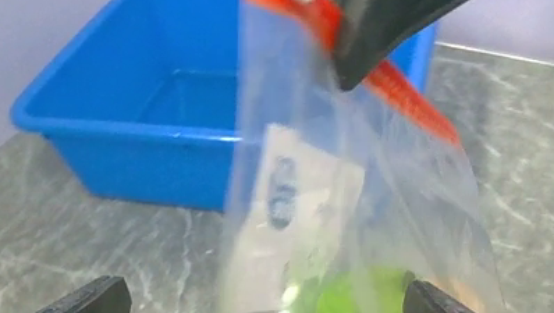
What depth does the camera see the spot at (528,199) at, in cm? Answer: about 58.8 centimeters
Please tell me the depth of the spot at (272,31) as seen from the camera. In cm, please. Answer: about 14.4 centimeters
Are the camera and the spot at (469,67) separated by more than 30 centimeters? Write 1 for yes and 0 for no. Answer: 1
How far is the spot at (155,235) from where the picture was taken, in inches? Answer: about 24.3 inches
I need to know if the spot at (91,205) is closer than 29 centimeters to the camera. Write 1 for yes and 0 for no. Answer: 0
